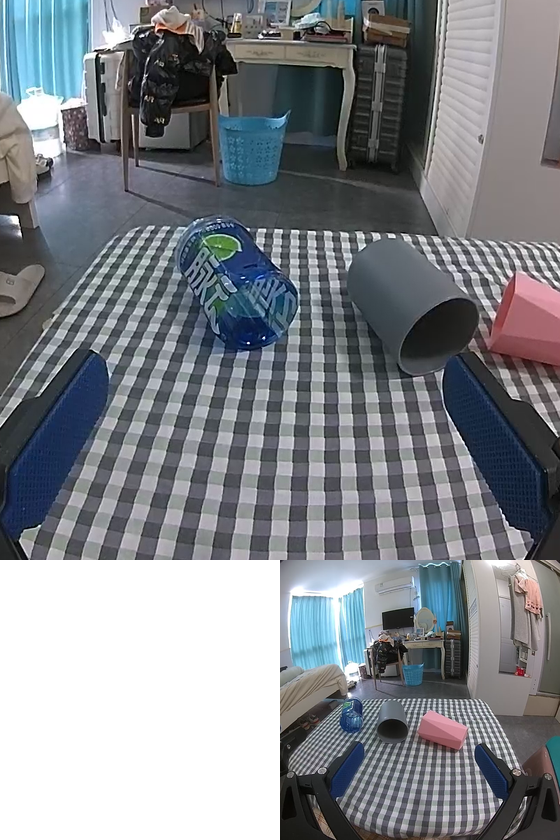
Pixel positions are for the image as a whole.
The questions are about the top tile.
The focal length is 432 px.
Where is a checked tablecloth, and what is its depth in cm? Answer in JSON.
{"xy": [277, 456], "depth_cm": 23.3}
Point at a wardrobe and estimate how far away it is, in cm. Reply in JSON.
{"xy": [472, 36], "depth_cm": 128.7}
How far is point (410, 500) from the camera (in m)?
0.202
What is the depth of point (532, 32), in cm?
96.0
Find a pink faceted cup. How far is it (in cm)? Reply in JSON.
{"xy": [550, 323], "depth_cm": 27.7}
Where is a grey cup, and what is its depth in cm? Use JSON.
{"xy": [413, 307], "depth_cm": 27.9}
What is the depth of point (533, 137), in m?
1.091
